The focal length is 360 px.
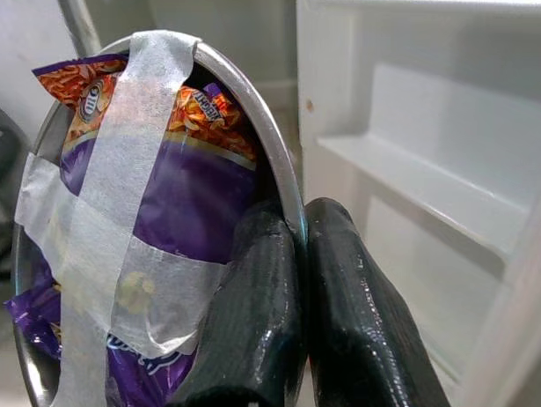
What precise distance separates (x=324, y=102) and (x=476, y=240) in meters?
0.269

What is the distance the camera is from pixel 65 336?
0.446 feet

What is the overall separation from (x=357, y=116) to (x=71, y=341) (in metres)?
0.473

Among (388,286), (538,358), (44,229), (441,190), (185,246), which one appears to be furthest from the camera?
(441,190)

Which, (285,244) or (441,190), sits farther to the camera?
(441,190)

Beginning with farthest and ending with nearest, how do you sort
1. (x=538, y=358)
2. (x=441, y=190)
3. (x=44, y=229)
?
(x=441, y=190), (x=538, y=358), (x=44, y=229)

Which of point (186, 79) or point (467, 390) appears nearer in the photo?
point (186, 79)

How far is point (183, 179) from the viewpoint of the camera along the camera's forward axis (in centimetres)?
10.6

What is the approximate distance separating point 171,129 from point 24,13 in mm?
1186

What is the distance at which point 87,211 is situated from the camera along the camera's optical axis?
4.70 inches

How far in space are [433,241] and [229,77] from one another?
0.444m

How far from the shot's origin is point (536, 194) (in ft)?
1.059

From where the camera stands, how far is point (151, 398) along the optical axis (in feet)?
0.376

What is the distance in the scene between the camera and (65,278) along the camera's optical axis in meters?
0.129

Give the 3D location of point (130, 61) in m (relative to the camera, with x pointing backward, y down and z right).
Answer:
(-0.118, -0.048, -0.047)

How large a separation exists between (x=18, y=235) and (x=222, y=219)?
12.9cm

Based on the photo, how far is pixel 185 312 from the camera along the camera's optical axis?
0.354 feet

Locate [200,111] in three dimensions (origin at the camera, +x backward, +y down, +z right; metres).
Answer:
(-0.104, -0.027, -0.021)

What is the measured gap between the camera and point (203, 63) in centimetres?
10.4

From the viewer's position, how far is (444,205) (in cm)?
39.2

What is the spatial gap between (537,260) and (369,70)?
30.9cm

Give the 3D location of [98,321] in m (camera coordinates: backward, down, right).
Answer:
(-0.120, 0.040, -0.059)

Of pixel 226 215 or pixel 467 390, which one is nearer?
pixel 226 215
